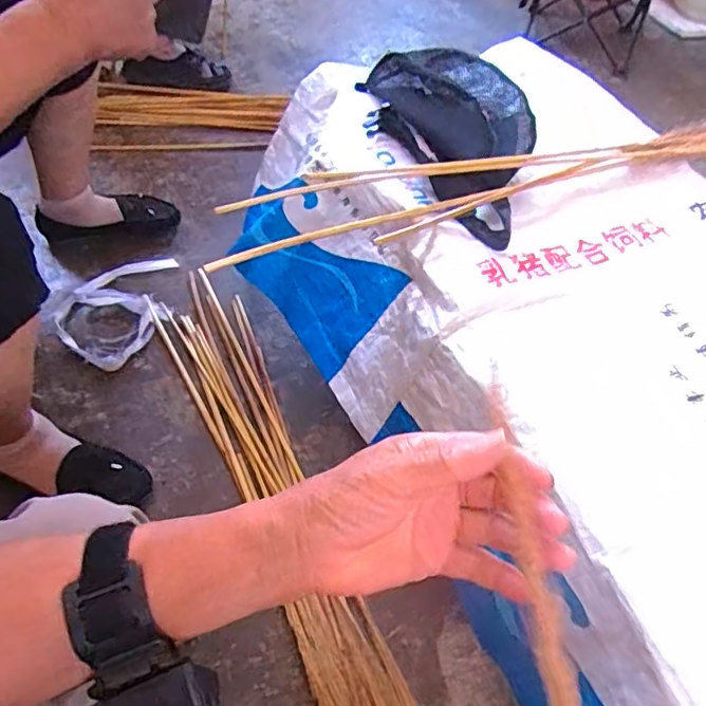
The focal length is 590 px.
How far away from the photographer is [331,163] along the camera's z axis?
31.14 inches

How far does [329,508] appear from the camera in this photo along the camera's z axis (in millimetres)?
283

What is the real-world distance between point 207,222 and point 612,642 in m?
0.919

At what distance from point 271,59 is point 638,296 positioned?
1.218m

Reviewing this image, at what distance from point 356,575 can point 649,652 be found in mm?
291

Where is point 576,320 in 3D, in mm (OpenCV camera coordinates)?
(236, -34, 627)

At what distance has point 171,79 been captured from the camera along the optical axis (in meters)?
1.349

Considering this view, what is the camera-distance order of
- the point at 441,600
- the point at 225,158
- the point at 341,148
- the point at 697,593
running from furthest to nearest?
the point at 225,158 → the point at 341,148 → the point at 441,600 → the point at 697,593

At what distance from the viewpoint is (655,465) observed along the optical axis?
53.5cm

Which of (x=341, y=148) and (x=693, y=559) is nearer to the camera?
(x=693, y=559)

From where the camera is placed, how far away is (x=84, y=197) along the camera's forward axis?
1028 millimetres

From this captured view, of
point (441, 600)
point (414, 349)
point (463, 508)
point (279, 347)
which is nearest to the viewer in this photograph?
point (463, 508)

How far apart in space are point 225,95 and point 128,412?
31.70 inches

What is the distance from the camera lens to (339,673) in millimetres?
661

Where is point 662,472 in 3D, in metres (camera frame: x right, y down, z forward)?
(0.277, 0.107, 0.532)

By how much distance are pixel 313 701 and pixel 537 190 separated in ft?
2.141

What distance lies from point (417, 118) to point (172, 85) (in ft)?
2.662

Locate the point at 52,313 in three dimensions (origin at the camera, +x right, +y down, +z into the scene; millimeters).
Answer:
(-482, -64, 951)

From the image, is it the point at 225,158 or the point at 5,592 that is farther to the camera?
the point at 225,158

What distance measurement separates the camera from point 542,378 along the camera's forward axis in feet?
1.902

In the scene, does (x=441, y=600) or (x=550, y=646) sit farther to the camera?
(x=441, y=600)

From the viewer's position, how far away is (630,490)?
1.702 ft

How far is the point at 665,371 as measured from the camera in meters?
0.598
